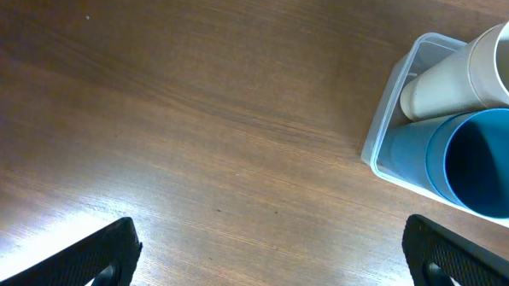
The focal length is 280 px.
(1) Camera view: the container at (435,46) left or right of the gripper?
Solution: Right
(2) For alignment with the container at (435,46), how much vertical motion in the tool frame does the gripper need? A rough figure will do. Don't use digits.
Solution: Up: two centimetres
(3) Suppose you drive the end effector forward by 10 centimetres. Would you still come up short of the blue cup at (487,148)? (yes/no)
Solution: Yes
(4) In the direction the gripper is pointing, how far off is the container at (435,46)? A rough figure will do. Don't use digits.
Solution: Twenty-seven centimetres
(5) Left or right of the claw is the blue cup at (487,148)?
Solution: Right
